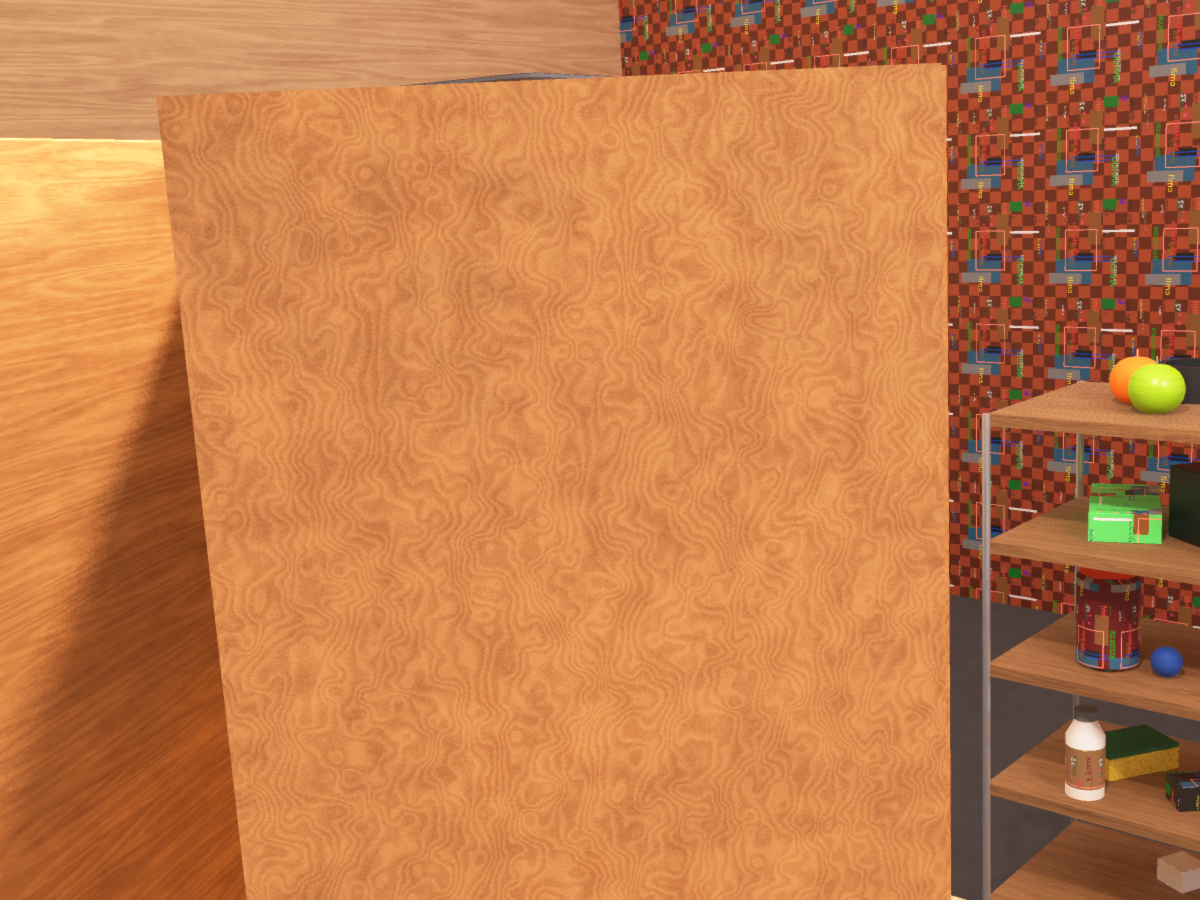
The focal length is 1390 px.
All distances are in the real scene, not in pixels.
Input: What's the distance between the spot at <333, 492> and the spot at <148, 898>?
Output: 14.7 inches
Input: the depth at the spot at <148, 898>?
Output: 28.3 inches
Input: the depth at the spot at <333, 492>?
Output: 17.8 inches
Input: If I'm looking through this camera, how far away is the spot at <405, 436>?
Output: 17.9 inches
